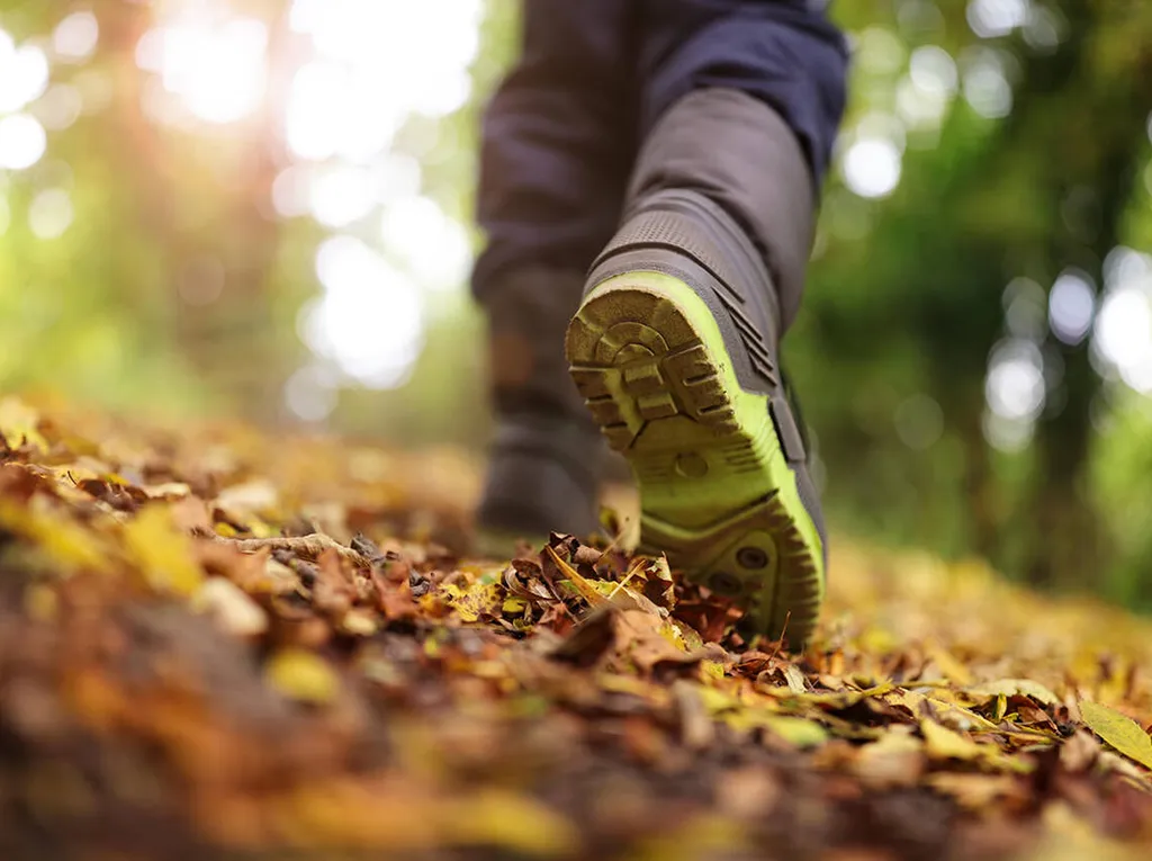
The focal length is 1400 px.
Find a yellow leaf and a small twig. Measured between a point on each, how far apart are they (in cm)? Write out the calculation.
Yellow leaf: at (162, 553), depth ≈ 49.3 cm
Small twig: at (297, 546), depth ≈ 61.9 cm
Difference across the image ≈ 2.4 cm
Depth difference = 61.9 − 49.3 = 12.6 cm
Total distance = √(difference across the image² + depth difference²) = √(2.4² + 12.6²) = 12.8 cm
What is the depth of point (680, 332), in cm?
61.9
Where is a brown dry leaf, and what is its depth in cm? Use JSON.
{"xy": [974, 787], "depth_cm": 49.4}
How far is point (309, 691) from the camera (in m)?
0.448
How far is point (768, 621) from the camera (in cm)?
72.3
